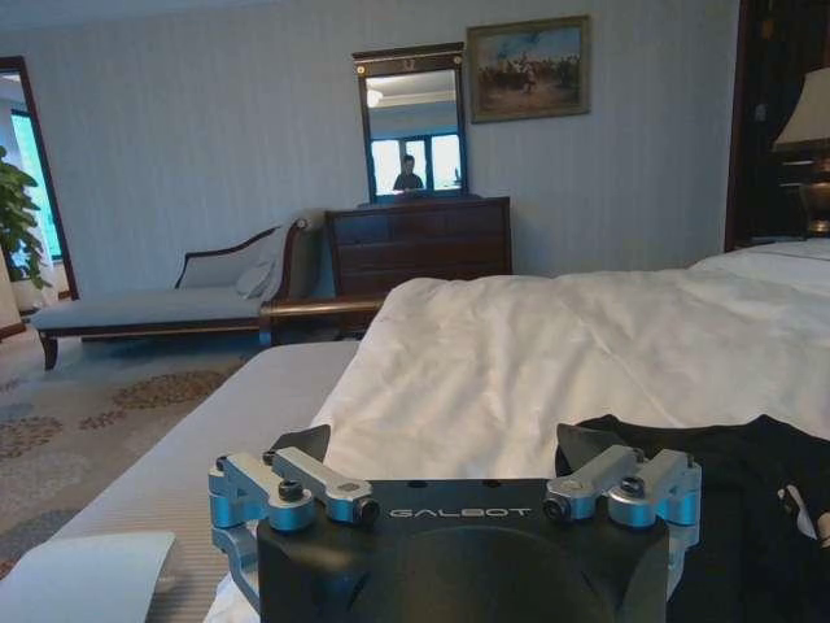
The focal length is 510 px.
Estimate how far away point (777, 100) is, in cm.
318.2
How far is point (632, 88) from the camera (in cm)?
340.8
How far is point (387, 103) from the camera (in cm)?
347.0
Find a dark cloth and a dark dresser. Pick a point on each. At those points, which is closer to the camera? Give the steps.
Dark cloth: at (754, 570), depth: about 35.2 cm
Dark dresser: at (442, 239), depth: about 321.9 cm
Compare the depths: 35.2 < 321.9
Closer: dark cloth
